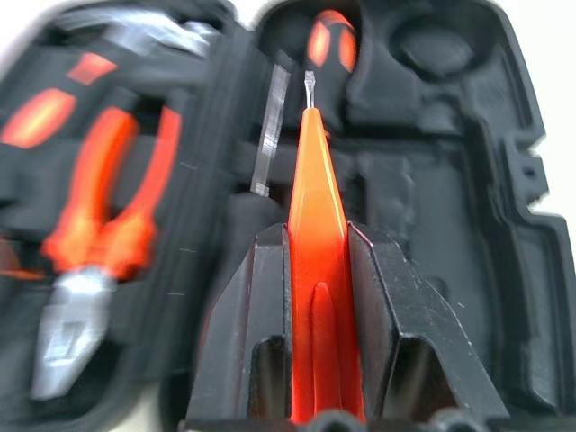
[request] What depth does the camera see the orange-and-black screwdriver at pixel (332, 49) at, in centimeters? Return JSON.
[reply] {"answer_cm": 18.7}
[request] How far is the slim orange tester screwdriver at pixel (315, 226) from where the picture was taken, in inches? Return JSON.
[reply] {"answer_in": 3.5}
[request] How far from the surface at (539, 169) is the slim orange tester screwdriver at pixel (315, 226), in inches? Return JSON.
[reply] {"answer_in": 4.3}
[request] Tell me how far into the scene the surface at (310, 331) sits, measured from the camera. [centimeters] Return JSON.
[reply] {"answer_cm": 8.2}
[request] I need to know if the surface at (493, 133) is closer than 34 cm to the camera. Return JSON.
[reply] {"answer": true}
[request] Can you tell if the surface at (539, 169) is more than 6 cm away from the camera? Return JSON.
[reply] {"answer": true}
